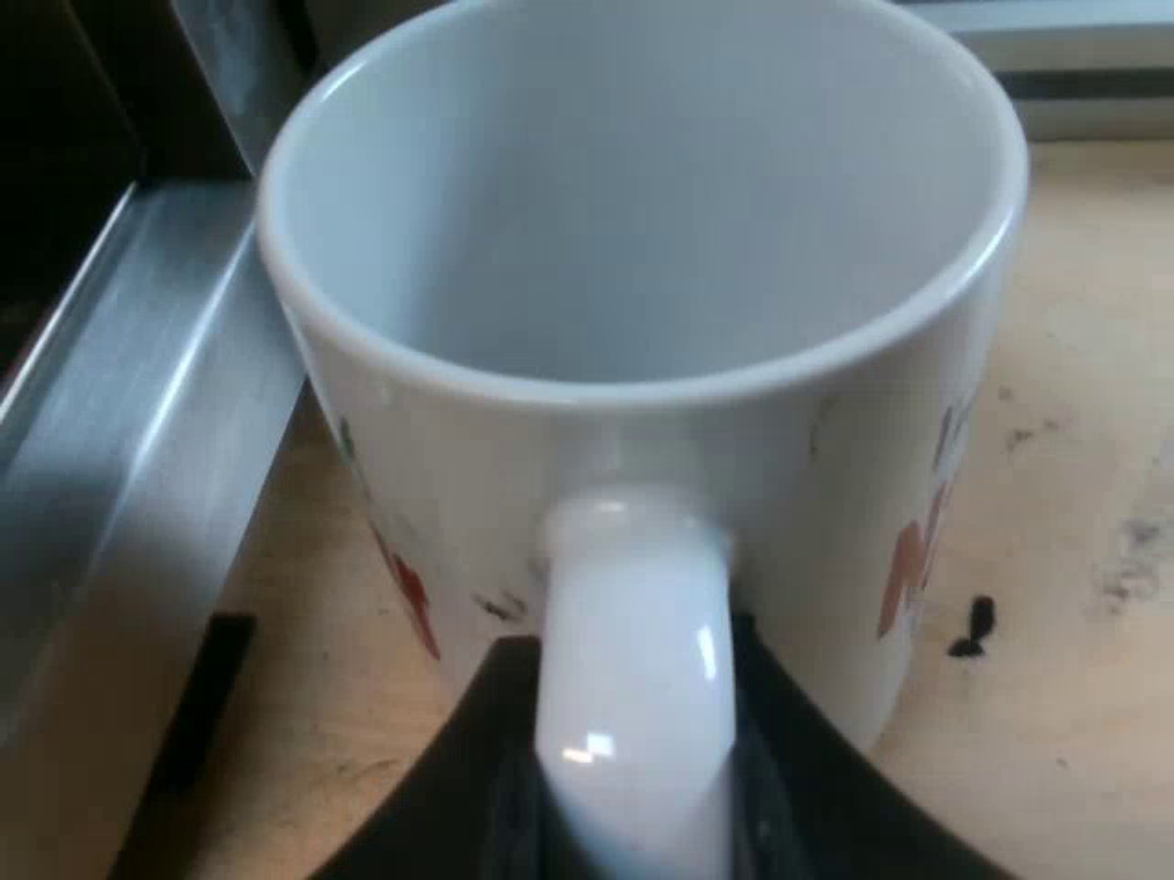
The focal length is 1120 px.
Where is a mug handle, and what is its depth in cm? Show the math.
Position in the image: (633, 741)
Edge pixels: (539, 680), (731, 684)
Span in pixels = sqrt((731 - 539)**2 + (684 - 680)**2) = 192 px
Real span ~ 1.6 cm
Distance from the camera = focal length * real span / span in pixels = 1120 * 1.6 / 192 = 9.3 cm
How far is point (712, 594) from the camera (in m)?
0.098
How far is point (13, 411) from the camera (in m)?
0.182
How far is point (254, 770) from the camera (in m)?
0.198
